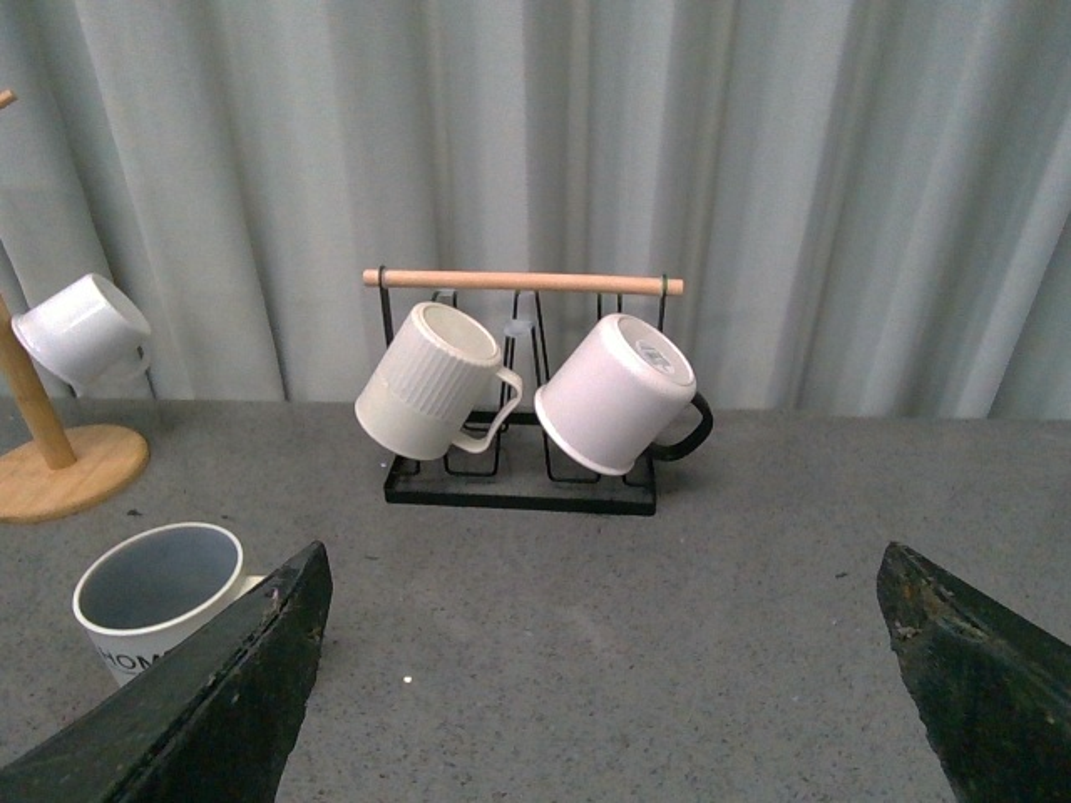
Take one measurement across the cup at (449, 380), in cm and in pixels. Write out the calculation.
Actual size ~ 11.6 cm
Endpoints: (402, 456), (483, 327)
Apparent size = sqrt((483 - 402)**2 + (456 - 327)**2) = 152 px
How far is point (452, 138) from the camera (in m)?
0.589
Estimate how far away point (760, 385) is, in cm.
69.3
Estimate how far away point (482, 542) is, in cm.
51.5
